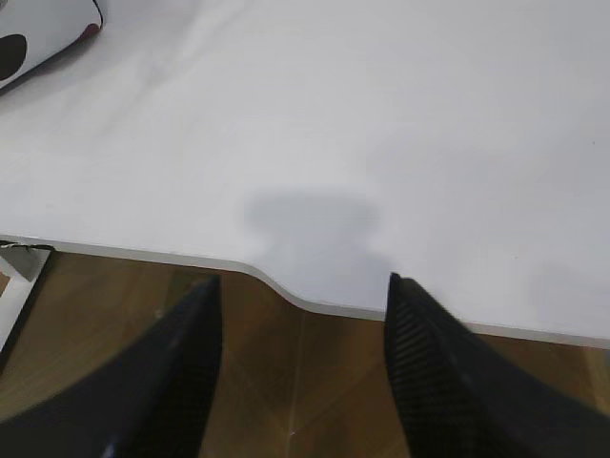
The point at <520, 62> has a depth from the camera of 465 mm.
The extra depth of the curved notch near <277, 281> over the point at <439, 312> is 237 mm.
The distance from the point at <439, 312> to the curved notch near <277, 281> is 244 mm.
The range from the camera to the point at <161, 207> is 365 mm.
